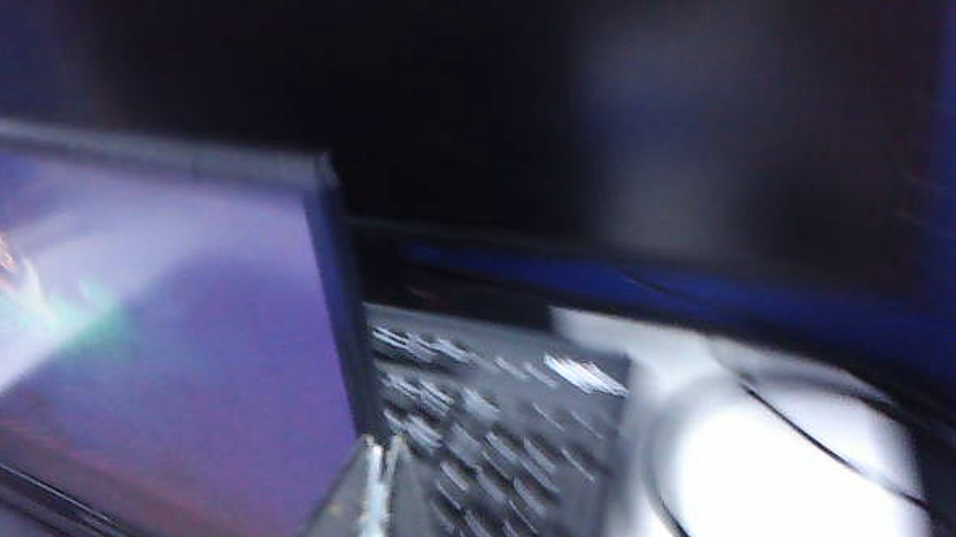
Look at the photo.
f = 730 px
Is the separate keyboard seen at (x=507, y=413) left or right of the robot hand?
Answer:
right
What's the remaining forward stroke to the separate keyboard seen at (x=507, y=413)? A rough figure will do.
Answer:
about 19 cm
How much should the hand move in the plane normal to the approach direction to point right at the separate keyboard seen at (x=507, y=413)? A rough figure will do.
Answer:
right 3 cm, down 23 cm
